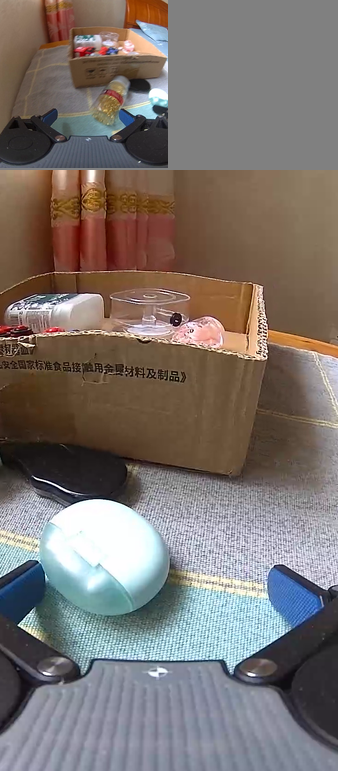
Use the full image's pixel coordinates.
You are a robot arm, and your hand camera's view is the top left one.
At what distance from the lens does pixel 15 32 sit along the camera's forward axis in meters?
0.215

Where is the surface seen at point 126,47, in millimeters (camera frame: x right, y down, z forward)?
(148, -132, 300)

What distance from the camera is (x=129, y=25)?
1.005 metres

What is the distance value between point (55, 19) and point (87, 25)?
2.583 feet

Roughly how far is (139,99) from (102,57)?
0.422 feet

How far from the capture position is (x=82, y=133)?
15.3cm

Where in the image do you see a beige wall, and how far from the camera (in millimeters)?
(12, 51), 209 millimeters

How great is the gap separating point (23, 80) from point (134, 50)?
1.299 feet

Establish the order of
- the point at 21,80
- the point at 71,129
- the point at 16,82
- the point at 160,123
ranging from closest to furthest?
the point at 160,123 < the point at 71,129 < the point at 16,82 < the point at 21,80

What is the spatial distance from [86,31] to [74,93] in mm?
271

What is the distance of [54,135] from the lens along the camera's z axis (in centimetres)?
6.2

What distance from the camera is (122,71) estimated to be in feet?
0.640

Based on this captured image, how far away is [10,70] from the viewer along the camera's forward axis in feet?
0.663

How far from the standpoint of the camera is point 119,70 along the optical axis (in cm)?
19.2

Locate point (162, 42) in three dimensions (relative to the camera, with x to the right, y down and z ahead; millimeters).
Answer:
(901, -495, 765)

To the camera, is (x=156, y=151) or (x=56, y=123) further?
(x=56, y=123)

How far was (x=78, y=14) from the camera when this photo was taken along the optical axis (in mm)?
1013
